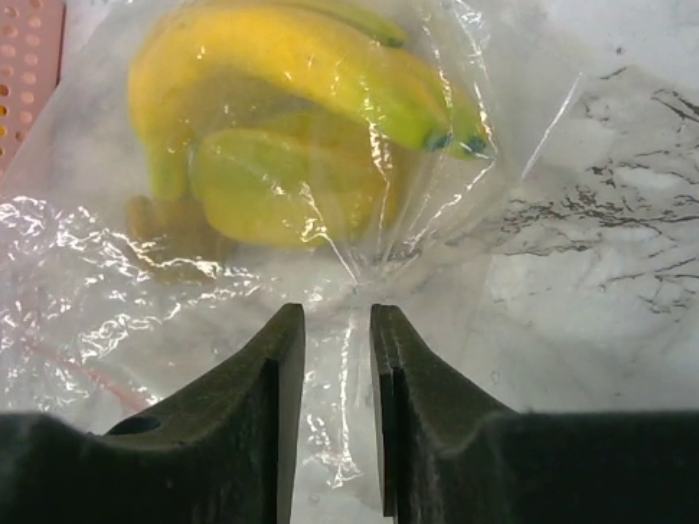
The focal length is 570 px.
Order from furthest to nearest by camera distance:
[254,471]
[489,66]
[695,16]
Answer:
[489,66], [695,16], [254,471]

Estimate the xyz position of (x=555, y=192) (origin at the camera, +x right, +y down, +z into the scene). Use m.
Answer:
(0.071, -0.024, 0.192)

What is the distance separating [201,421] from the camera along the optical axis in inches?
2.95

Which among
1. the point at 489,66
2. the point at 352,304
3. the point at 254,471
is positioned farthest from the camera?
the point at 352,304

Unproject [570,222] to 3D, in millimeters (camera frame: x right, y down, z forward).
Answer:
(74, -13, 189)

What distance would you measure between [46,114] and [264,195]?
0.294m

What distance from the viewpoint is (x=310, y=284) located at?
254 mm

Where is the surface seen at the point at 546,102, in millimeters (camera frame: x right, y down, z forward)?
(70, -56, 197)

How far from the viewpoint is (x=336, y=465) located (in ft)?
0.787

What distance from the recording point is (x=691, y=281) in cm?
16.5

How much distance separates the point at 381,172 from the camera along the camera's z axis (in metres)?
0.210

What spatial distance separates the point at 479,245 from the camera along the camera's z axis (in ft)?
0.684

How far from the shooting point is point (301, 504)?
249 millimetres

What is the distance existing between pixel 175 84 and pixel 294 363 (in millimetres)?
144

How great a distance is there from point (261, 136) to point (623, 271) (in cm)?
13.6

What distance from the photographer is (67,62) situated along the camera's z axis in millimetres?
432

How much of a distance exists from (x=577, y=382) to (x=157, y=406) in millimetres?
144

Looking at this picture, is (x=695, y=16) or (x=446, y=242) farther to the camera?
(x=446, y=242)

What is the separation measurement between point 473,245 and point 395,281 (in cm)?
3.6

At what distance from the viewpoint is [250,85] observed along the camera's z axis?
20.2cm

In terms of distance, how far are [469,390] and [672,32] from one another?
0.152 meters

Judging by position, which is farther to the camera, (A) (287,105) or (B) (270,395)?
(A) (287,105)

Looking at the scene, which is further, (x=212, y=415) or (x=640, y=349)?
(x=640, y=349)
